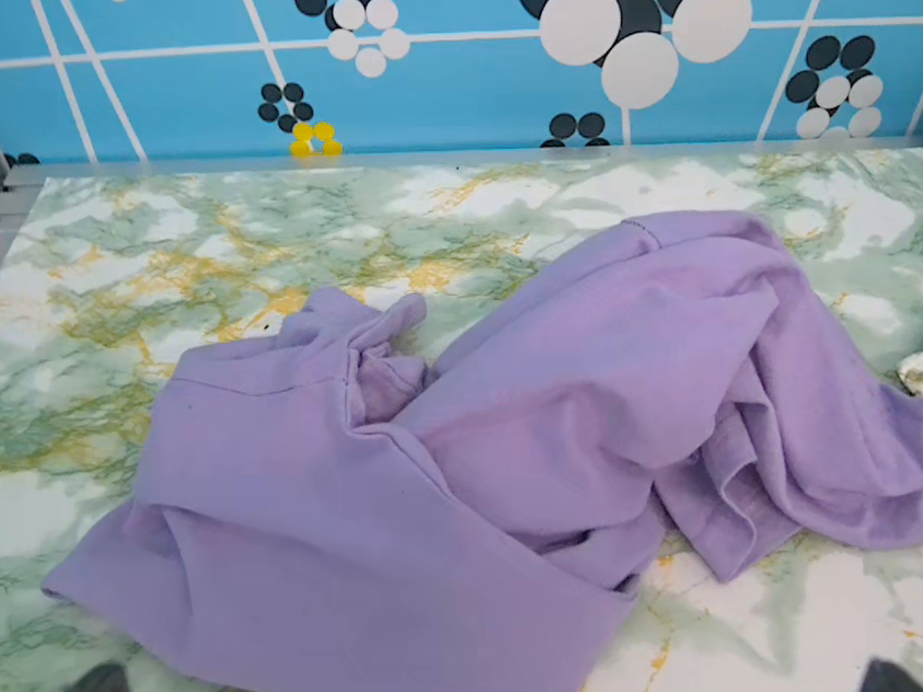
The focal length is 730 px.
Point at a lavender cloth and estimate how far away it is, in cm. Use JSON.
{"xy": [380, 542], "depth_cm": 26.4}
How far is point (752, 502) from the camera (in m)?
0.33
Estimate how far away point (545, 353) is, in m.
0.30
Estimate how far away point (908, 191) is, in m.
0.50
